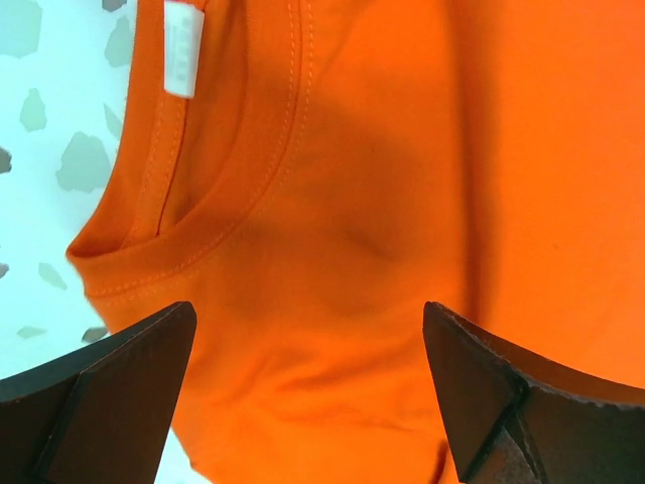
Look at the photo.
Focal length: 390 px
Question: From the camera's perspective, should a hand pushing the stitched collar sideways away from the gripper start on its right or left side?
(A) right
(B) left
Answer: A

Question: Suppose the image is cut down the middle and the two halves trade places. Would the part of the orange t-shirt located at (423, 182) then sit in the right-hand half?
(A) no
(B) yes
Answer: A

